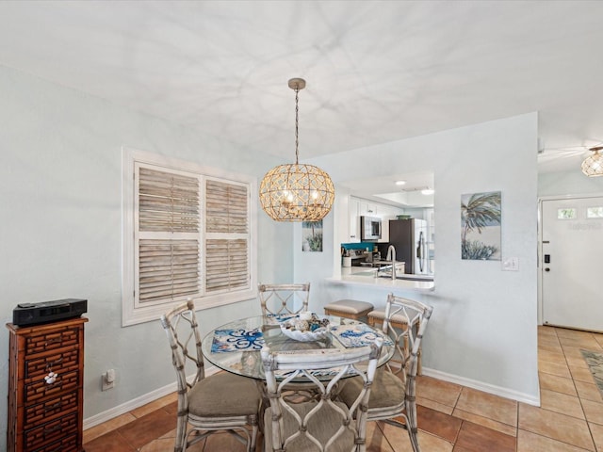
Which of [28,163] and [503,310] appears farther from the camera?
[503,310]

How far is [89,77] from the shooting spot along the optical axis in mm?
2049

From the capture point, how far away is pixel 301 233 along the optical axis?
13.6 feet

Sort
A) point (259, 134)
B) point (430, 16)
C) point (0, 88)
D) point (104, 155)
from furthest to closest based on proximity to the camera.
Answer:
1. point (259, 134)
2. point (104, 155)
3. point (0, 88)
4. point (430, 16)

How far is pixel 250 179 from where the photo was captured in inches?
141

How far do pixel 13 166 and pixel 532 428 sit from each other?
155 inches

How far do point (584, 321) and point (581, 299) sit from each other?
1.02 feet

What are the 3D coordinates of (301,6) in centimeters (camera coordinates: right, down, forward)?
(0, -99, 140)

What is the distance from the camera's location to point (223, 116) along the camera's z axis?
8.76 feet

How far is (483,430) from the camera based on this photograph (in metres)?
2.21

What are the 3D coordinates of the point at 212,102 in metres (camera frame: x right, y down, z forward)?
(-0.69, -0.96, 2.40)

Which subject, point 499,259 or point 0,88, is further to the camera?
point 499,259

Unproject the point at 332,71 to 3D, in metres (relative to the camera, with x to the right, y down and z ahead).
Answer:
(0.19, -0.97, 1.94)

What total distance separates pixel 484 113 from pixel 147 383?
12.0 feet

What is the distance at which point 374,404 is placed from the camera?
176cm

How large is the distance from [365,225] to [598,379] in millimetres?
3467

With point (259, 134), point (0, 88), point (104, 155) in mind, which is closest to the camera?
point (0, 88)

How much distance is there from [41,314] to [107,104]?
62.1 inches

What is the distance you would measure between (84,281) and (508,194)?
3462mm

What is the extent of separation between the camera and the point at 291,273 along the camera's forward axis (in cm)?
416

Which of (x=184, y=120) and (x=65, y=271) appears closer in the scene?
(x=65, y=271)

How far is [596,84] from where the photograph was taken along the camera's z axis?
211cm

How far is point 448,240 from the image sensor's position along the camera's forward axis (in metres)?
2.99
